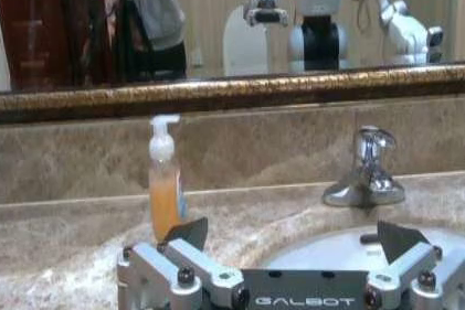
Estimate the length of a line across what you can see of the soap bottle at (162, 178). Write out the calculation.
Real size ≈ 4.5 cm
Edge pixels: (149, 179), (179, 177)
Size in pixels = √((179 − 149)² + (179 − 177)²) = 30 px
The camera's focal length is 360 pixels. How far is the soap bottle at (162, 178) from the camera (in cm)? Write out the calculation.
Depth = focal length × real size / size in pixels = 360 × 4.5 / 30 = 54.0 cm
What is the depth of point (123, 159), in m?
0.660
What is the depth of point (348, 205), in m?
0.669
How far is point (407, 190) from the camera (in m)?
0.705
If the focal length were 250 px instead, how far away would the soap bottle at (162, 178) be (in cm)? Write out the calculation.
Depth = focal length × real size / size in pixels = 250 × 4.5 / 30 = 37.5 cm
